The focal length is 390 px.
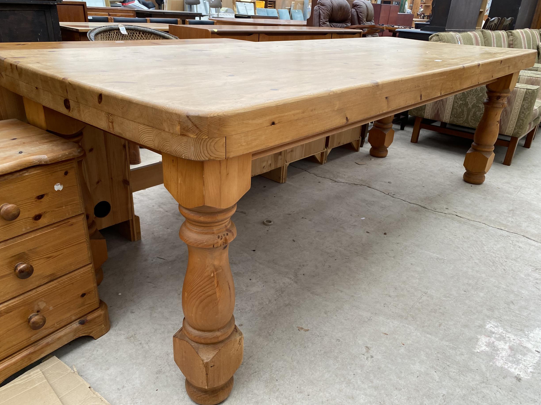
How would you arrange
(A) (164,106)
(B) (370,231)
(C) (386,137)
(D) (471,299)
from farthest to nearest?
(C) (386,137)
(B) (370,231)
(D) (471,299)
(A) (164,106)

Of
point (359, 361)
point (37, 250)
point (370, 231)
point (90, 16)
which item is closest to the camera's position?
point (37, 250)

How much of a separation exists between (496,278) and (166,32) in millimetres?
2795

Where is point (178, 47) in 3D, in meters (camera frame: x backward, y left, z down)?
(-1.51, 0.36, -0.60)

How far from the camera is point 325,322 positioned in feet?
4.11

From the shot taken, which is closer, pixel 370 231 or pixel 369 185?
pixel 370 231

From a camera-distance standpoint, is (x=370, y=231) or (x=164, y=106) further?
(x=370, y=231)

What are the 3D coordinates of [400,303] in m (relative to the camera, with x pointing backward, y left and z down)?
(-1.36, -0.46, 0.35)

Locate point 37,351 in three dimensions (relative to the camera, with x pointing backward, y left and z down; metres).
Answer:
(-1.00, 0.60, 0.39)

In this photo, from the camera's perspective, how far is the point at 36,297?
38.1 inches

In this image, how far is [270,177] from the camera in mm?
2363

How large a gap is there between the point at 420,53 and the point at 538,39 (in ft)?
11.4

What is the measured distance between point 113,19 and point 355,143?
3.22m

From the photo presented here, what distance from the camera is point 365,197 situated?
217 cm

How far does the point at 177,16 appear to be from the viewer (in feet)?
18.8

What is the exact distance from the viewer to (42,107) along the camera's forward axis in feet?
3.33

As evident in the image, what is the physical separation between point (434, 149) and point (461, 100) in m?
0.43

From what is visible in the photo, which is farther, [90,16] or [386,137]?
[90,16]

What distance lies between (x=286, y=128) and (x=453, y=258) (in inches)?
48.1

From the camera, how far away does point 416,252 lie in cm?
168

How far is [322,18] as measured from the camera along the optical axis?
193 inches

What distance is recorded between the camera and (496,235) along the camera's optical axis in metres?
1.83

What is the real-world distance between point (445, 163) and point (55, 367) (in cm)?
267
